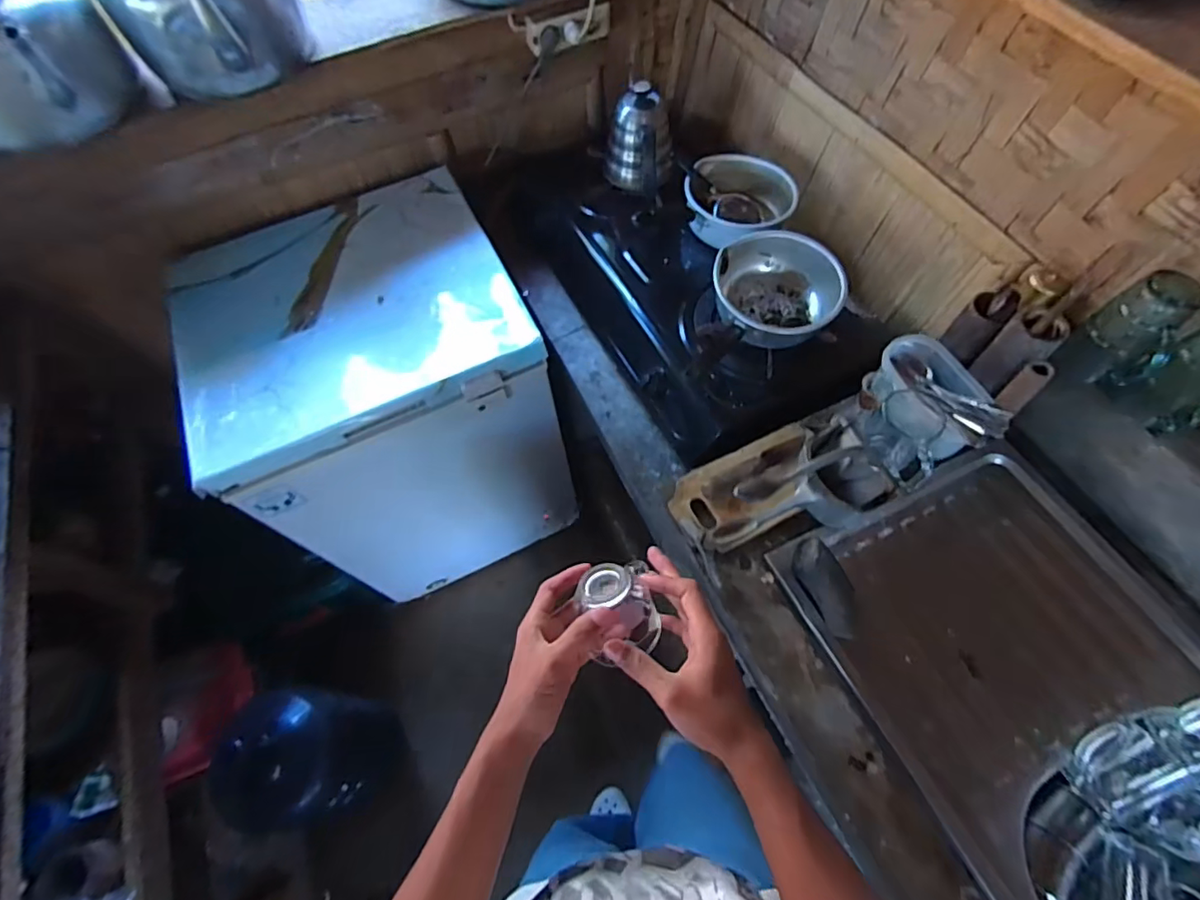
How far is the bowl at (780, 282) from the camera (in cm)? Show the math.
Opposite edges: (713, 287), (849, 287)
Real size ≈ 21.5 cm
Apparent size = 849 − 713 = 136 px
Focal length ≈ 550 px
Distance = focal length × real size / apparent size = 550 × 21.5 / 136 = 86.9 cm
